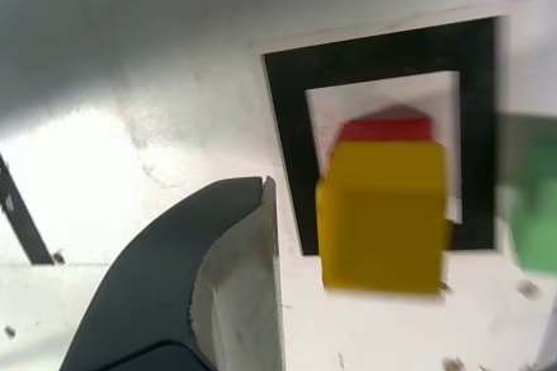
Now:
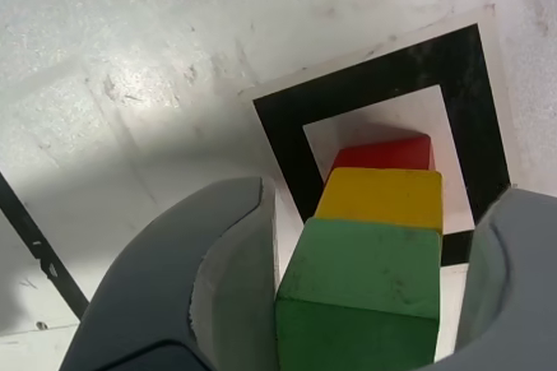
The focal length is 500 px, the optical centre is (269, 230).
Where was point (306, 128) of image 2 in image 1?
[311, 92]
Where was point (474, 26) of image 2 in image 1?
[502, 17]
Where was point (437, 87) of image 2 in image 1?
[451, 73]
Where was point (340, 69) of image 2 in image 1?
[359, 37]
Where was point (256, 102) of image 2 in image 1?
[266, 57]
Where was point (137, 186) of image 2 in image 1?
[119, 126]
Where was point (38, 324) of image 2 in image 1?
out of view
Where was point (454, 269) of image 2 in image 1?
hidden
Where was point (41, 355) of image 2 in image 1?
out of view
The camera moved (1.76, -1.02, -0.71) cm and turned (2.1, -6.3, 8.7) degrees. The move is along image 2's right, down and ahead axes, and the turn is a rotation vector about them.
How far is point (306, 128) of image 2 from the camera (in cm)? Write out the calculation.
Match in image 1: (311, 92)
Lens distortion: small
Without the rotation = (311, 92) rotated by (-2.1, 6.3, -8.7) degrees = (346, 101)
Disparity in x = 346 - 306 = 40 px
Pixels from centre = 346 - 269 = 77 px
Depth = (focal length * move right - pixels from centre * move ahead) / disparity = (500 * 1.76 - 77 * (-0.71)) / 40 = (880 - (-54.67)) / 40 = 934.67 / 40 = 23.4 cm
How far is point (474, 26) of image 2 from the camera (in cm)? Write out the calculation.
Match in image 1: (502, 17)
Lens distortion: small
Without the rotation = (502, 17) rotated by (-2.1, 6.3, -8.7) degrees = (532, -11)
Disparity in x = 532 - 474 = 58 px
Pixels from centre = 532 - 269 = 263 px
Depth = (focal length * move right - pixels from centre * move ahead) / disparity = (500 * 1.76 - 263 * (-0.71)) / 58 = (880 - (-186.73)) / 58 = 1066.73 / 58 = 18.4 cm
